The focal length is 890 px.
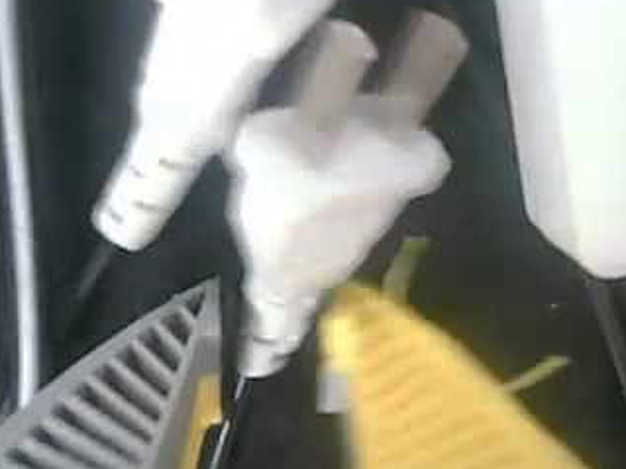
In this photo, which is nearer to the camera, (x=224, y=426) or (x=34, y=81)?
(x=34, y=81)

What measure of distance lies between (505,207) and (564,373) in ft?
0.084

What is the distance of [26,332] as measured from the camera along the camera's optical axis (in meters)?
0.115

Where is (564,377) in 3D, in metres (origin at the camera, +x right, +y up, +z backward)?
(0.033, -0.019, -0.118)

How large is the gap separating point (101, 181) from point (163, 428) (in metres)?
0.031

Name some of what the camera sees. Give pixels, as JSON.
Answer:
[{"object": "white two-prong plug", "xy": [330, 185]}, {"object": "black cable", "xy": [16, 20]}]

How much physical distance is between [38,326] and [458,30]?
64 millimetres

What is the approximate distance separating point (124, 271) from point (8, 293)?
0.015m

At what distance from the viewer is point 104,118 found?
0.344 ft

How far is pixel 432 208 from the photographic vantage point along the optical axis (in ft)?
0.357

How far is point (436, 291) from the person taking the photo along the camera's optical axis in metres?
0.114

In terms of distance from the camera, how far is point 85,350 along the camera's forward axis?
0.119 m

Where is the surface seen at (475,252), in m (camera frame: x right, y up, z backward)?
(0.020, -0.002, -0.111)

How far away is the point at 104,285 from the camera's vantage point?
11.5 centimetres

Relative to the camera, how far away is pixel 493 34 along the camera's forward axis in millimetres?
99

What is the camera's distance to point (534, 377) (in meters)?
0.119

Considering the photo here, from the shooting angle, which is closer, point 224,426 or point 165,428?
point 165,428
